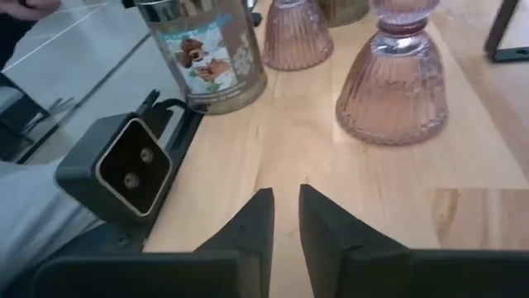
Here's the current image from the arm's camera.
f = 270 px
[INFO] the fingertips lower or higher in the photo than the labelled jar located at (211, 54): lower
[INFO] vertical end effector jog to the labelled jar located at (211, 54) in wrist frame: up 5 cm
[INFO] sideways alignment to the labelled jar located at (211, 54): left 5 cm
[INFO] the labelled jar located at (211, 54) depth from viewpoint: 19 cm
